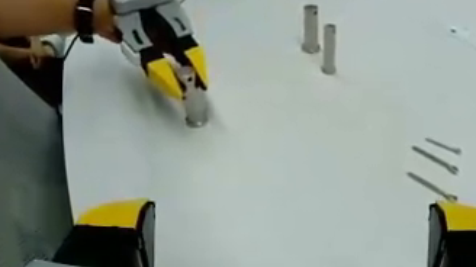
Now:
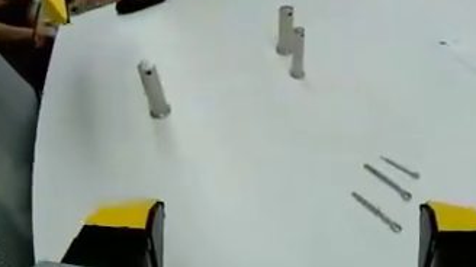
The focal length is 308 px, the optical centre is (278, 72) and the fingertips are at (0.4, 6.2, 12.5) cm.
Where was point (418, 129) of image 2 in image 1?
[450, 111]
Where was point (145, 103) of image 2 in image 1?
[180, 112]
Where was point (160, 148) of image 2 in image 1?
[205, 154]
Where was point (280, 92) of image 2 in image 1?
[315, 89]
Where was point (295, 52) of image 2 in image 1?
[325, 49]
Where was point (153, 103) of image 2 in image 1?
[188, 111]
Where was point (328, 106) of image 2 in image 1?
[365, 98]
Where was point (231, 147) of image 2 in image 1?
[280, 145]
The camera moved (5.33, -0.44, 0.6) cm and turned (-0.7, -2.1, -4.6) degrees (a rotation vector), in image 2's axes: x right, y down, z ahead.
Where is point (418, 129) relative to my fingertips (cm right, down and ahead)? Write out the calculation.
In image 1: (450, 111)
Lens distortion: too large to triangulate
Depth by eye: about 29.5 cm
Right of the camera: about 14.6 cm
Down from the camera: about 6.0 cm
Offset = (right, down, depth) - fingertips = (14.6, 6.0, 29.5) - (0.4, 6.2, 12.5) = (14.2, -0.2, 17.0) cm
Between the fingers? no
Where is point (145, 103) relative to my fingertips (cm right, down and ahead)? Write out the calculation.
In image 1: (180, 112)
Lens distortion: too large to triangulate
Depth by eye: about 33.2 cm
Right of the camera: about -15.4 cm
Down from the camera: about 3.6 cm
Offset = (right, down, depth) - fingertips = (-15.4, 3.6, 33.2) - (0.4, 6.2, 12.5) = (-15.8, -2.6, 20.7) cm
Between the fingers? no
